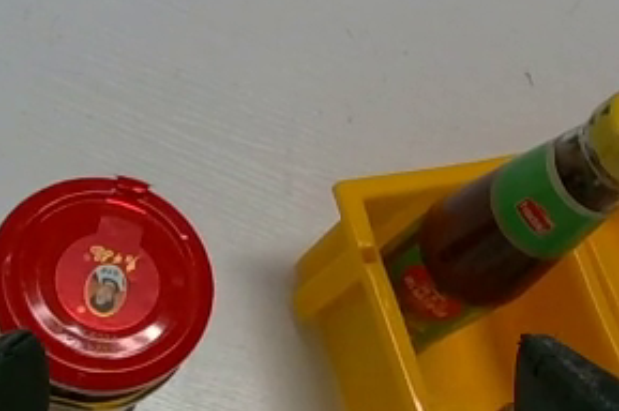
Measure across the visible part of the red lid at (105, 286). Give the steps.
Physical span ≈ 6.6 cm
Endpoints: (19, 204), (183, 361)
Apparent span = sqrt((183 - 19)^2 + (361 - 204)^2) = 227 px
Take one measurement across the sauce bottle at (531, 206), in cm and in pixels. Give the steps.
Physical span ≈ 4.0 cm
Endpoints: (505, 163), (562, 256)
Apparent span = sqrt((562 - 505)^2 + (256 - 163)^2) = 109 px
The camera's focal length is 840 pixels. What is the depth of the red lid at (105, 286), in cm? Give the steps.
Distance = focal length * physical span / apparent span = 840 * 6.6 / 227 = 24.4 cm
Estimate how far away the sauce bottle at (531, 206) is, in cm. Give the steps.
Distance = focal length * physical span / apparent span = 840 * 4.0 / 109 = 30.8 cm
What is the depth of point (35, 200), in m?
0.245
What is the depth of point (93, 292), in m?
0.240
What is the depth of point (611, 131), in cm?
26.6
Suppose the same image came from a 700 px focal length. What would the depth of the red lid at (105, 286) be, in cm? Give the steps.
Distance = focal length * physical span / apparent span = 700 * 6.6 / 227 = 20.4 cm
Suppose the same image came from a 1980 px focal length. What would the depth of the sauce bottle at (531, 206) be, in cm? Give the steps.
Distance = focal length * physical span / apparent span = 1980 * 4.0 / 109 = 72.7 cm
